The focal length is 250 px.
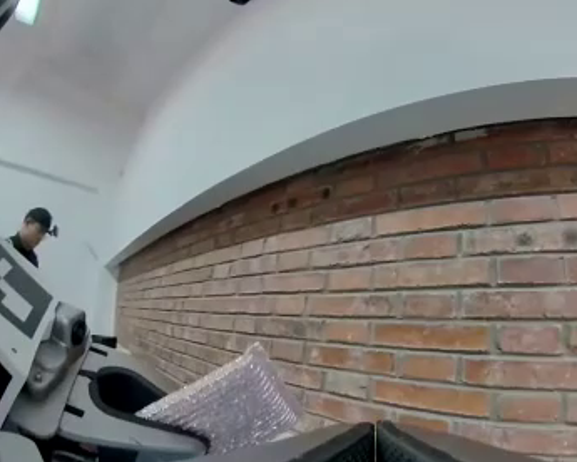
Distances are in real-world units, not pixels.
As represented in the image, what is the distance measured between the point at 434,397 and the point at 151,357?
60.95 inches

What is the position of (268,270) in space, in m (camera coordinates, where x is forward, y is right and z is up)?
(0.783, -0.063, -0.117)

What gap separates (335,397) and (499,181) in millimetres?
588

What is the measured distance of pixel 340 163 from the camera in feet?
2.347

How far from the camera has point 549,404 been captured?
0.633 feet

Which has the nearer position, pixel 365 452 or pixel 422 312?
pixel 365 452

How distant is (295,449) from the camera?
0.067m

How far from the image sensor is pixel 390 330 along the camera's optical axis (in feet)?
1.465

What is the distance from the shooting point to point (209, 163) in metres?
0.962

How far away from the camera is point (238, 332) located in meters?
0.800

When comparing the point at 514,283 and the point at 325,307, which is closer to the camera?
the point at 514,283

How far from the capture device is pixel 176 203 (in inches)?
43.10

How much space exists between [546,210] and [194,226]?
1.333 meters

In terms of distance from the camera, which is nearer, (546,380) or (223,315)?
(546,380)

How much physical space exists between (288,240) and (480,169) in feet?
1.750

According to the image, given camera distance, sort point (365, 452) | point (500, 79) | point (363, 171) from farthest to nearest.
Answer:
point (363, 171) > point (500, 79) > point (365, 452)

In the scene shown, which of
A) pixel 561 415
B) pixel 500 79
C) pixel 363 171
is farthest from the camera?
pixel 363 171

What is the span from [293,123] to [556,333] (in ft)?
2.421

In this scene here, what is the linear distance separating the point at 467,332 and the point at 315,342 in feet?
1.163

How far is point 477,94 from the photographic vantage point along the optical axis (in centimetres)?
36.2

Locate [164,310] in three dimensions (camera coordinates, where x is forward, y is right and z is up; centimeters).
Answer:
(132.5, -67.5, -38.6)

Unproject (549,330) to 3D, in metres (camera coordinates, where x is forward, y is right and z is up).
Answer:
(0.241, 0.412, -0.141)

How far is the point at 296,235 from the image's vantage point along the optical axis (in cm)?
74.4
